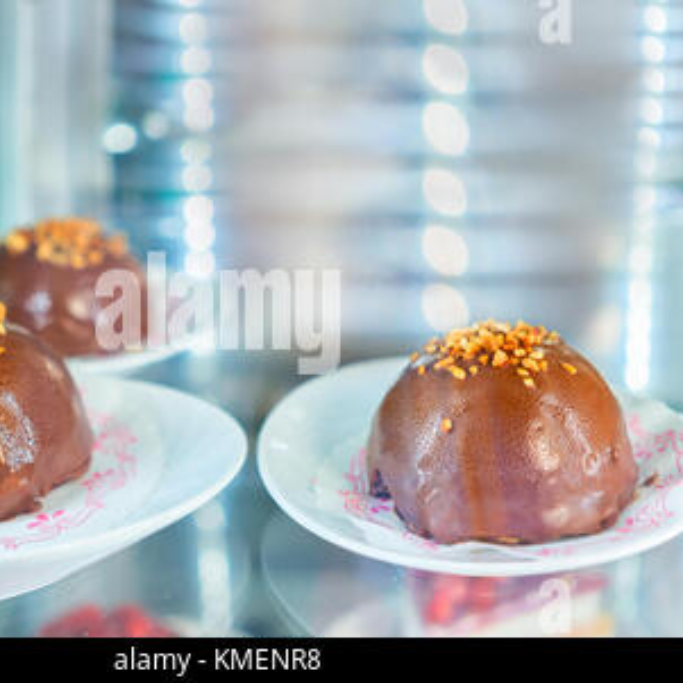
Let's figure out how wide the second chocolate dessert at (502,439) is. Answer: ~2.9 inches
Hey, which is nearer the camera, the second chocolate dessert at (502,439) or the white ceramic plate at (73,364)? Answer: The second chocolate dessert
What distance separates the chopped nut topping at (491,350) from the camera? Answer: ~19.0 inches
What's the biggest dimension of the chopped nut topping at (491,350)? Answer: ~1.7 inches
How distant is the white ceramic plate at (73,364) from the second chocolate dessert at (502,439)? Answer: ~8.1 inches
